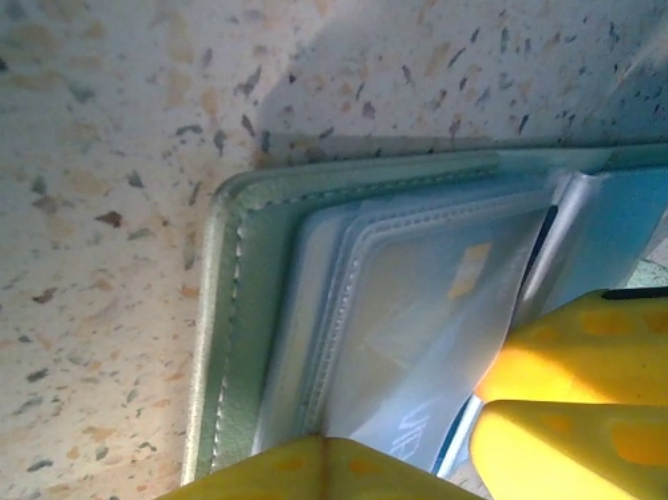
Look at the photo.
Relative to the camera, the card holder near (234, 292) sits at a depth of 67 millimeters.
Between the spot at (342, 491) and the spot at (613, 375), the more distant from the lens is the spot at (613, 375).
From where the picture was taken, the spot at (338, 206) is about 69 millimeters away.
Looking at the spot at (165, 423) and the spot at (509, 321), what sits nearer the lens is the spot at (165, 423).
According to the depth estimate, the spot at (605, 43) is 104 millimeters from the camera.
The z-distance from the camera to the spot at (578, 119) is 112 millimeters.
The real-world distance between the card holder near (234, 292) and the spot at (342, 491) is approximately 31 millimeters.
